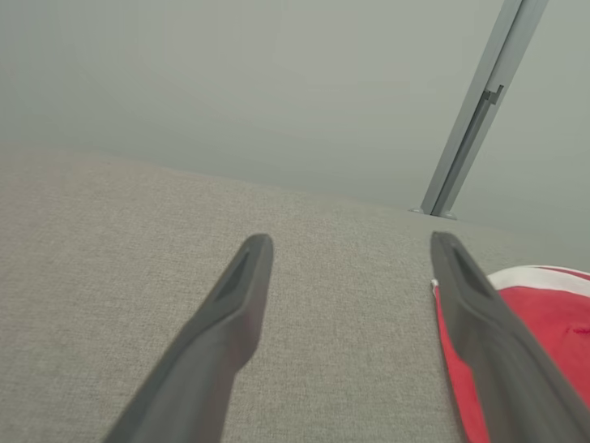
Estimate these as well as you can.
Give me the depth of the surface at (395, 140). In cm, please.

68.3 centimeters

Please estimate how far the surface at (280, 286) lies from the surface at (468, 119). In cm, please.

55.1 centimeters

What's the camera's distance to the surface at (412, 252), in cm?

35.4 centimeters

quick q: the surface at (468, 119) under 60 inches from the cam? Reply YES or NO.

YES

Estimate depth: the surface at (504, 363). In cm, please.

6.2 centimeters

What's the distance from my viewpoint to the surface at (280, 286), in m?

0.280 meters

